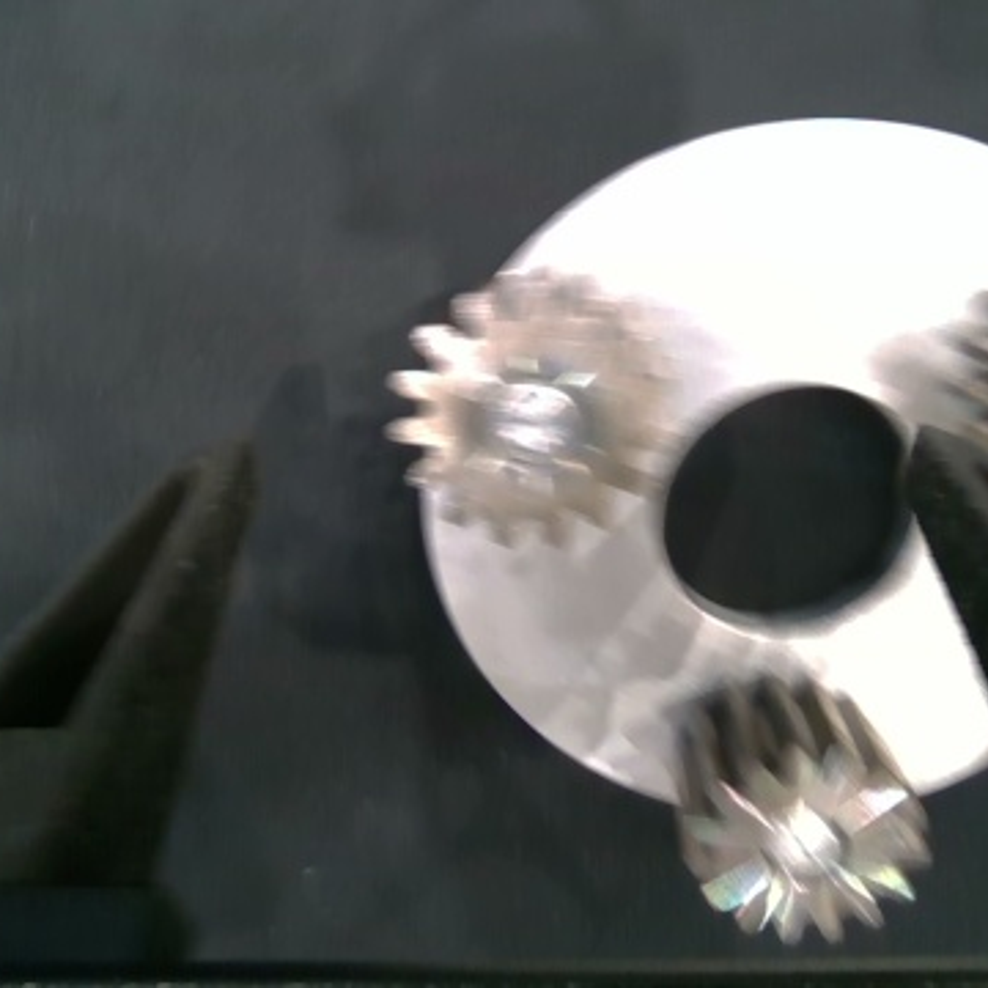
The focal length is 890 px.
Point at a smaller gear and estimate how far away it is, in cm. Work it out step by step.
Pixel: (536, 393)
Opposite edges: (520, 534), (533, 274)
Apparent size = sqrt((533 - 520)^2 + (534 - 274)^2) = 260 px
Physical size ≈ 4.5 cm
Distance from the camera = focal length * physical size / apparent size = 890 * 4.5 / 260 = 15.4 cm
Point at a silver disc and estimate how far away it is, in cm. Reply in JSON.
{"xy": [810, 234], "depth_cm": 14.7}
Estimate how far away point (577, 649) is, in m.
0.178
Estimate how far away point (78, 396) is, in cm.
17.6
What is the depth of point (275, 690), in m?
0.196
